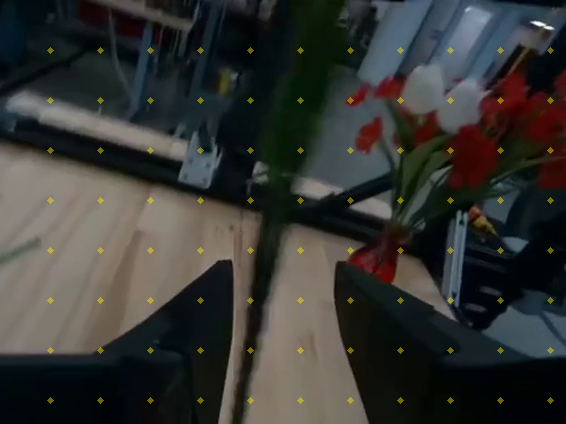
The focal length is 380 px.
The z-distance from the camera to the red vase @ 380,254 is 53.3 cm.
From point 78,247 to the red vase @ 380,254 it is 38.4 cm.
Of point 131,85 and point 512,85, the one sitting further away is point 131,85.
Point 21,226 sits 41.1 cm from the camera.
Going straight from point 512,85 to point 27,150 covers 59.8 cm.
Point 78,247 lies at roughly 41.8 cm from the camera.
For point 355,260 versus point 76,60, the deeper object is point 76,60.
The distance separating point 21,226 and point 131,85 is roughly 301.2 cm.
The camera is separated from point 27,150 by 53.2 cm.
